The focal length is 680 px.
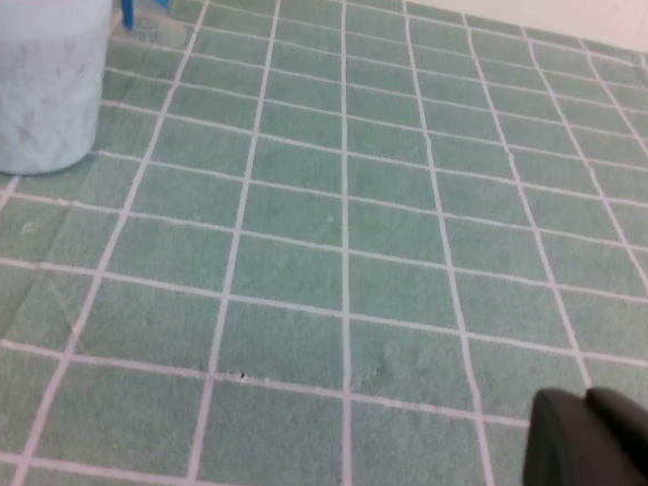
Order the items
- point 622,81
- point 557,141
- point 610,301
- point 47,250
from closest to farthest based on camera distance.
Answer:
1. point 47,250
2. point 610,301
3. point 557,141
4. point 622,81

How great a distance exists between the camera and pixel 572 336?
0.968ft

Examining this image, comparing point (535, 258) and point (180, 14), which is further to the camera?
point (180, 14)

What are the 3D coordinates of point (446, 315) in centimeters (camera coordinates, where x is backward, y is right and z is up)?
(-28.6, 5.1, -3.1)

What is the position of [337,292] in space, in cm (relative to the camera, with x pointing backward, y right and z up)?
(-28.3, 0.6, -2.1)

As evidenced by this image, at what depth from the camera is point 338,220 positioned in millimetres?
321

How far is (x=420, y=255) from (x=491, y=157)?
11.3 cm

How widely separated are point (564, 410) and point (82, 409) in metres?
0.161

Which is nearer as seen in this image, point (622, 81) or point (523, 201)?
point (523, 201)

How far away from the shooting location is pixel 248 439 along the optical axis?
0.725ft

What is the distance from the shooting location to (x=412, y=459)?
0.230m

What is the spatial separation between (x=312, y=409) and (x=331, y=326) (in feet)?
0.135

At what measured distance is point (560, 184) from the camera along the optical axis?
15.38 inches

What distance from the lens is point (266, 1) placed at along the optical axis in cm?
50.4

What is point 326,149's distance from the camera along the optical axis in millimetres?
367

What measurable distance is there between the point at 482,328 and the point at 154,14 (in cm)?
27.8

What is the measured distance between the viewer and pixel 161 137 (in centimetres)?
34.1

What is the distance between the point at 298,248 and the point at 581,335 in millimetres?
127

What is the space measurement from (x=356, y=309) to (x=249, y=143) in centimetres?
12.3

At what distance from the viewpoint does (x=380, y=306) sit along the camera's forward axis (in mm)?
282

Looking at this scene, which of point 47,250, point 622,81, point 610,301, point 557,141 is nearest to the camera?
point 47,250

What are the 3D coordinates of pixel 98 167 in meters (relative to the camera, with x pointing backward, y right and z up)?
(-0.311, -0.104, 0.035)

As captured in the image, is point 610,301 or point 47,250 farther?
point 610,301
